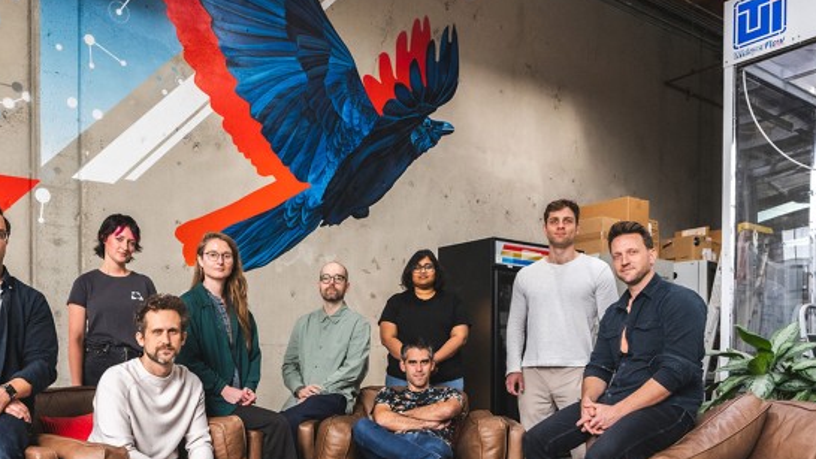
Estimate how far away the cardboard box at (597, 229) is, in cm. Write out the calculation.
Opposite edges: (577, 236), (622, 219)
Real size: about 40.8 cm
Apparent size = sqrt((622 - 577)^2 + (236 - 219)^2) = 48 px
Focal length: about 740 px
Distance from the camera = focal length * real size / apparent size = 740 * 40.8 / 48 = 629.0 cm
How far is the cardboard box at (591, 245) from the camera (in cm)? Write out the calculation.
Opposite edges: (575, 244), (607, 244)
Real size: about 27.5 cm
Apparent size = 607 - 575 = 32 px
Distance from the camera = focal length * real size / apparent size = 740 * 27.5 / 32 = 635.9 cm
